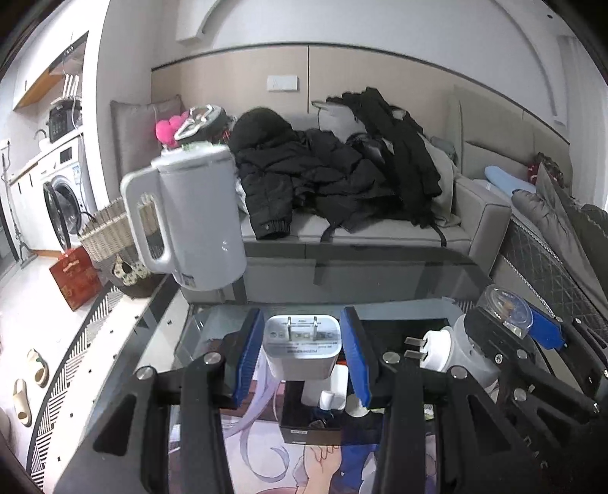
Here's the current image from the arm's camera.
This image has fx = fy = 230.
- camera depth of the wicker basket at 110,231: 677 millimeters
- the white electric kettle at 198,217 observed depth: 311 millimeters
- pixel 323,399 distance to camera: 179 millimeters
- farther from lens, the open black box at 312,426 or the white charger at 302,352: the open black box
- depth at the sofa at 380,228: 751 millimeters
- the white charger at 302,352 to the wicker basket at 110,231 dist: 943 millimeters
